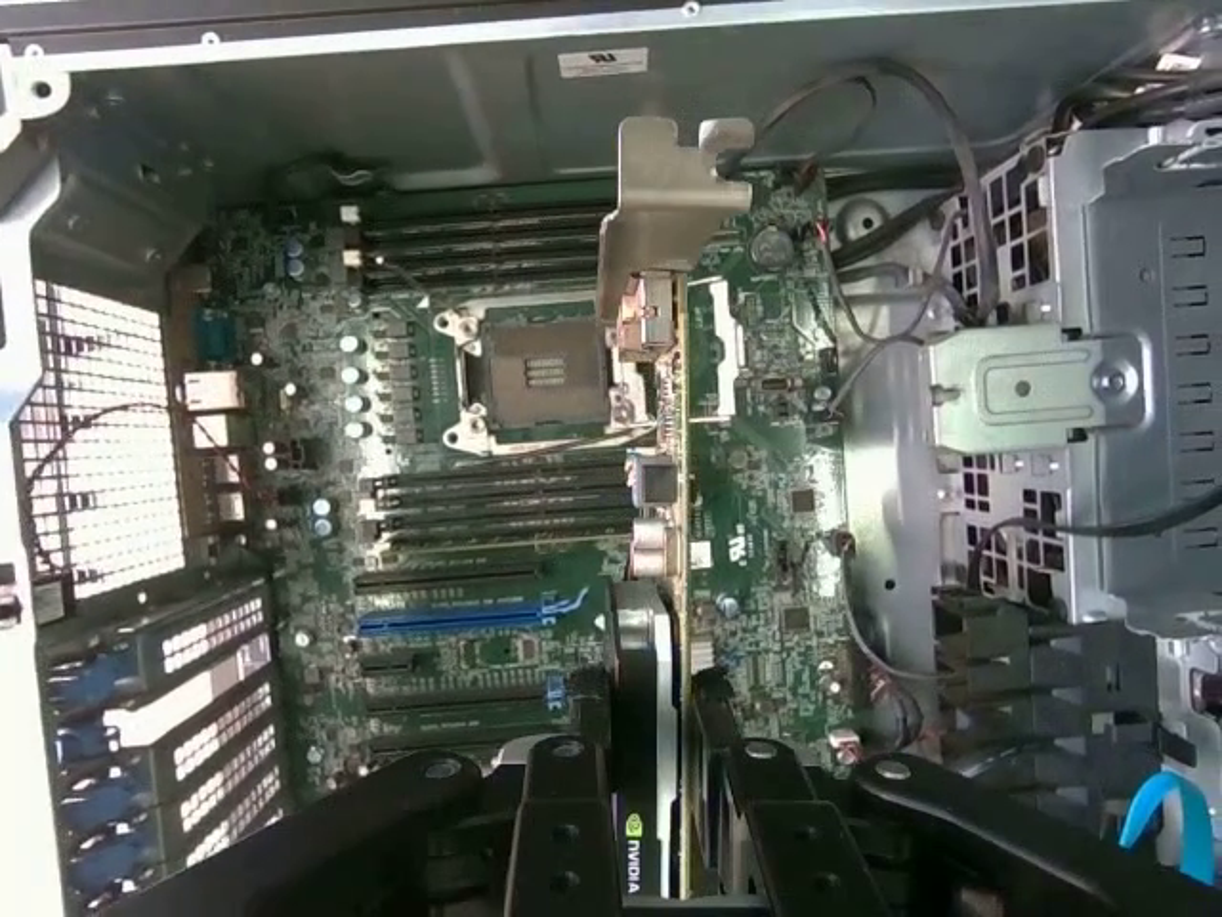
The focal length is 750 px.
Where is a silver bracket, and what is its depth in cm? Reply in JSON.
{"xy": [669, 190], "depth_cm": 12.5}
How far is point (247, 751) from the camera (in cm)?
33.0
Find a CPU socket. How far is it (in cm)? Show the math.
Pixel: (516, 371)
Endpoints: (457, 379), (631, 365)
Span in pixels = √((631 − 457)² + (379 − 365)²) = 175 px
True span ≈ 8.4 cm
Depth = focal length × true span ÷ span in pixels = 750 × 8.4 ÷ 175 = 36.0 cm
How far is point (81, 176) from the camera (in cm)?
23.8
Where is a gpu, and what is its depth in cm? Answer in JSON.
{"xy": [642, 671], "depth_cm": 14.0}
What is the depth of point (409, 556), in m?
0.368
